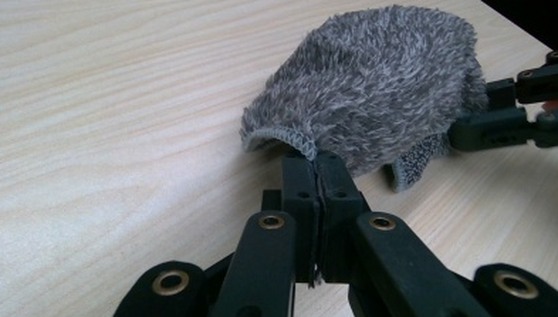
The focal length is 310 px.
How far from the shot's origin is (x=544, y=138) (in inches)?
6.47

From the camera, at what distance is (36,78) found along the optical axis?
0.163 m

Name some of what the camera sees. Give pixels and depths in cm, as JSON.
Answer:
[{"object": "pale wooden tabletop", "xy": [110, 117], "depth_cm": 16.2}]

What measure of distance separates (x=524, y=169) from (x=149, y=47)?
0.285 meters

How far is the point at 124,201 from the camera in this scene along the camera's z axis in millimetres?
139

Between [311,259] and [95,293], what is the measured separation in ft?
0.291

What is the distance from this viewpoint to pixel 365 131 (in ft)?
0.429

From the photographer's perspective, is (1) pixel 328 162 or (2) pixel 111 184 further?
(2) pixel 111 184

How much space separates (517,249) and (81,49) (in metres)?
0.289

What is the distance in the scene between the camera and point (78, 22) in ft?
0.641

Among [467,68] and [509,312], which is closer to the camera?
[509,312]

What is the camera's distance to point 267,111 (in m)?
0.142

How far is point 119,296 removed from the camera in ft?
0.389

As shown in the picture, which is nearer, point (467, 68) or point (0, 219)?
point (0, 219)

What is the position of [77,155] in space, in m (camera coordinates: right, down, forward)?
(-0.095, -0.001, 0.146)

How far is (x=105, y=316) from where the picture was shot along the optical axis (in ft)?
0.373

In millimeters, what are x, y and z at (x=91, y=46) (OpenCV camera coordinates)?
(-113, -68, 186)

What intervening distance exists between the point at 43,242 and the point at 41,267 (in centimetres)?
1.0
